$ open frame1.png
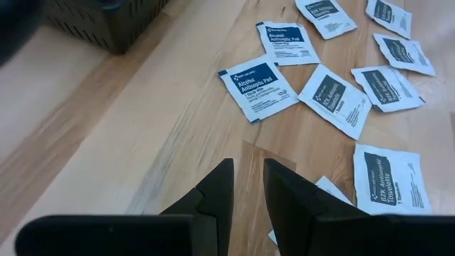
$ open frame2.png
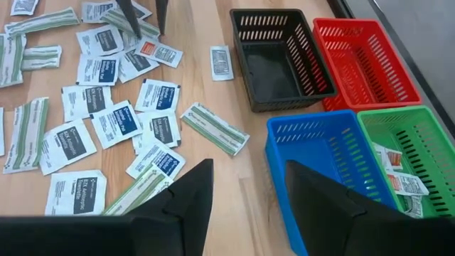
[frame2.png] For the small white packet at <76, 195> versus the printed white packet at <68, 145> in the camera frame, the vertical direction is down.
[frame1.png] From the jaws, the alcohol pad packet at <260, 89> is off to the right as seen in the photo.
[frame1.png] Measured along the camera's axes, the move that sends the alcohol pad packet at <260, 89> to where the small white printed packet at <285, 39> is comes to 2.8 cm right, 5.3 cm up and 3.2 cm forward.
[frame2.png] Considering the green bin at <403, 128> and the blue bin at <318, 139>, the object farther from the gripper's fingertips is the green bin.
